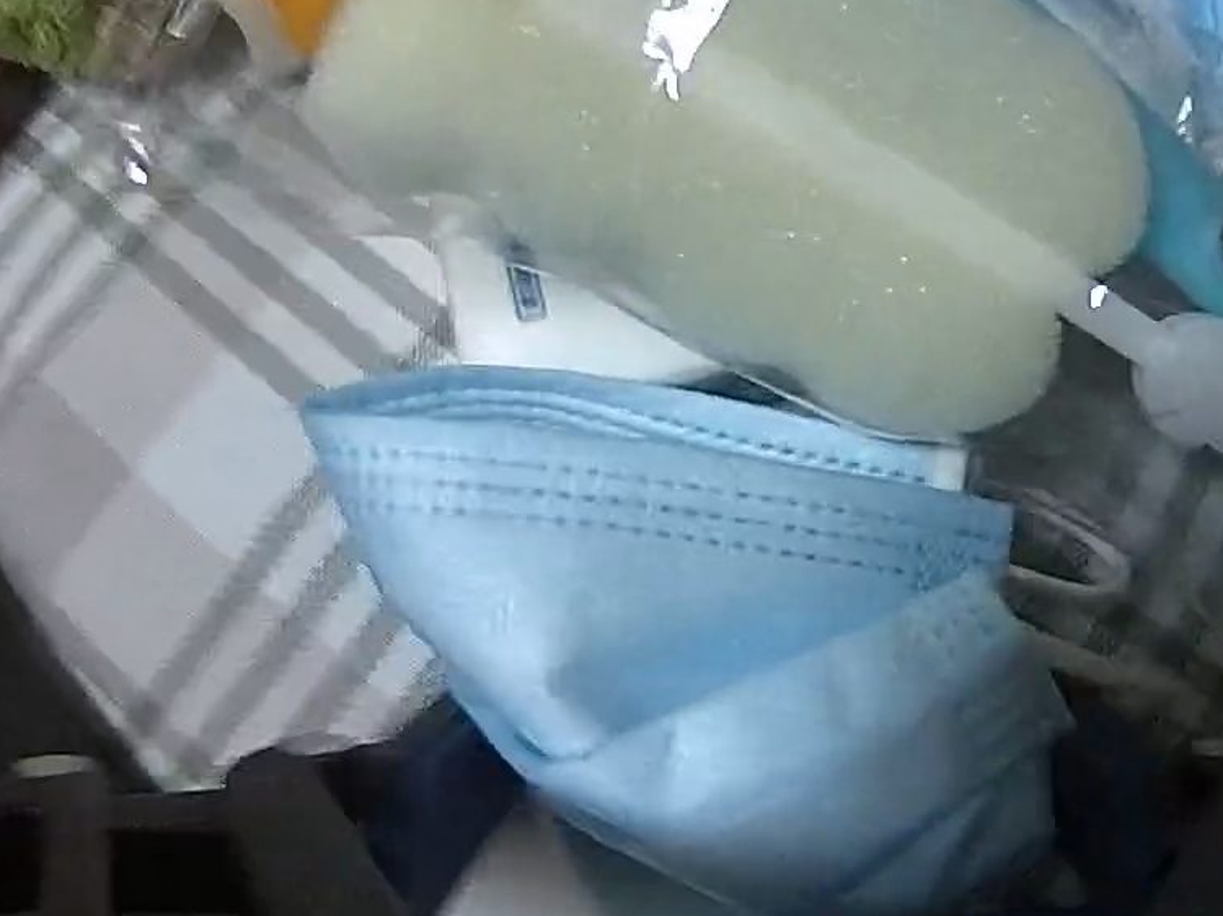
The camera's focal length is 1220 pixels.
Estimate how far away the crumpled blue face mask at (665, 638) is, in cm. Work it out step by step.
Real span ~ 4.5 cm
Edge pixels: (570, 818), (786, 414)
Span in pixels = sqrt((786 - 570)**2 + (818 - 414)**2) = 458 px
Depth = focal length * real span / span in pixels = 1220 * 4.5 / 458 = 12.0 cm
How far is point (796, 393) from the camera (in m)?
0.122
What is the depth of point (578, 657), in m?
0.107
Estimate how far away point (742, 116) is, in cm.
10.8
